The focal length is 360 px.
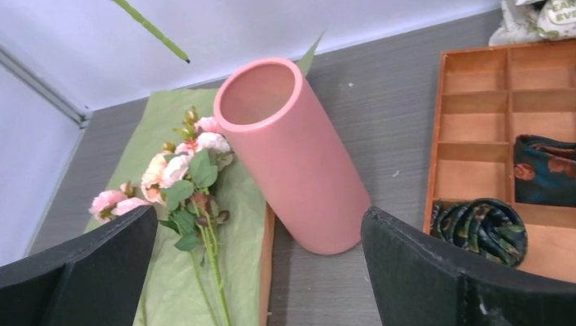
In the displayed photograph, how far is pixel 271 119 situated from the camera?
11.50 inches

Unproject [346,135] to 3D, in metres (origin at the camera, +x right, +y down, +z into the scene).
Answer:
(0.096, -0.045, 0.605)

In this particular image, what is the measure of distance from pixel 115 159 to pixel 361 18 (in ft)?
2.010

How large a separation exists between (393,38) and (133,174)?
0.594 m

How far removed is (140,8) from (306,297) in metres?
0.634

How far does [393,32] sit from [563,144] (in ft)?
1.261

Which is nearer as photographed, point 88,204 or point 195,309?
point 195,309

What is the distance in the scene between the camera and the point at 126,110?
89.3 cm

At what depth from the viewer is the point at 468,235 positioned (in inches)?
14.96

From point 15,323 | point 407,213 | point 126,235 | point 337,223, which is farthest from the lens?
point 407,213

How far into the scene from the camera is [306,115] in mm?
312

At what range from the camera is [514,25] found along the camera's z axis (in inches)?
21.50

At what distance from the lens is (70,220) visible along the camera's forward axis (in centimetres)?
73.8

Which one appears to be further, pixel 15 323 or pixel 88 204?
pixel 88 204

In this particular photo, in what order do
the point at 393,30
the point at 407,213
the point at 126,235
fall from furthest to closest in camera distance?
1. the point at 393,30
2. the point at 407,213
3. the point at 126,235

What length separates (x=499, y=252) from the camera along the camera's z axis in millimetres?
370

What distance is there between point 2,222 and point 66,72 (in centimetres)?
39.5

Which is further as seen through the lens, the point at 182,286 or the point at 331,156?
the point at 182,286

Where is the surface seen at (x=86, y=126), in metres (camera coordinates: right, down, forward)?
(-0.568, -0.105, 0.964)

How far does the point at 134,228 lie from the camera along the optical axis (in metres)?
0.121

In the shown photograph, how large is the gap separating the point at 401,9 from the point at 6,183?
94.9cm

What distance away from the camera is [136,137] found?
80.9cm

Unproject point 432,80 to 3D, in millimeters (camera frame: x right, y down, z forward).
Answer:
(237, -136, 606)
